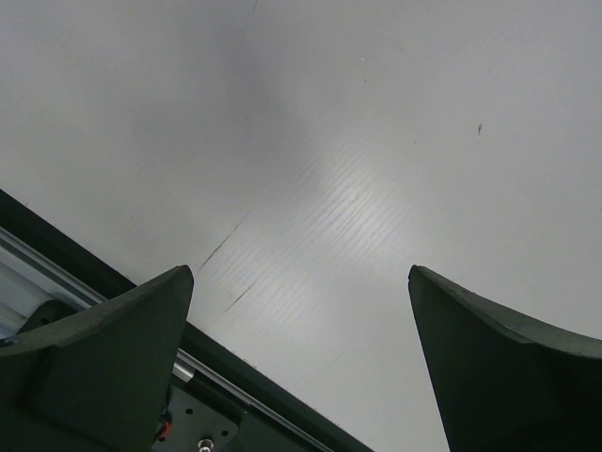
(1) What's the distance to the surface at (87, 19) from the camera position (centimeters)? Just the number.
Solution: 23.9
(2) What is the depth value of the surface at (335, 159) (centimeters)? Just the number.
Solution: 27.4
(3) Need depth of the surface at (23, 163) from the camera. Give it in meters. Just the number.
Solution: 0.266
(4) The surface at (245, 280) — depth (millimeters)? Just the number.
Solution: 301
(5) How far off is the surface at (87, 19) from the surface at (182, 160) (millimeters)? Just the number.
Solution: 104
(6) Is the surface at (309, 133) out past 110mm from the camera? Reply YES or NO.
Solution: YES
